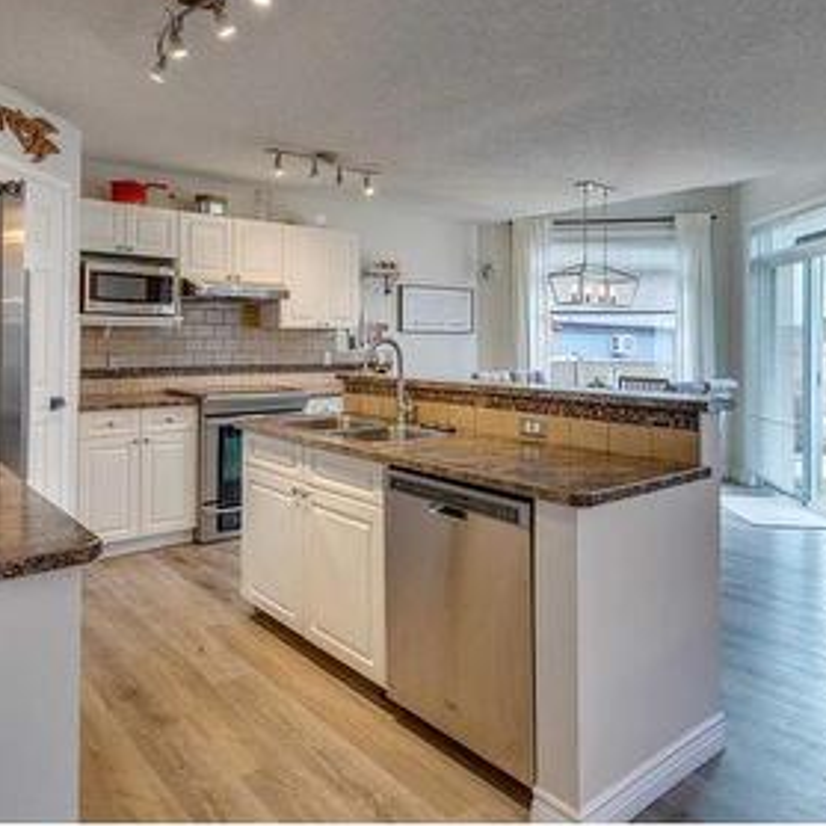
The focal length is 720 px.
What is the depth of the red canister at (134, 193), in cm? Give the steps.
Opposite edges: (108, 189), (168, 194)
Physical size ≈ 37.9 cm
Size in pixels = √((168 − 108)² + (194 − 189)²) = 60 px
Distance from the camera = focal length × physical size / size in pixels = 720 × 37.9 / 60 = 454.8 cm
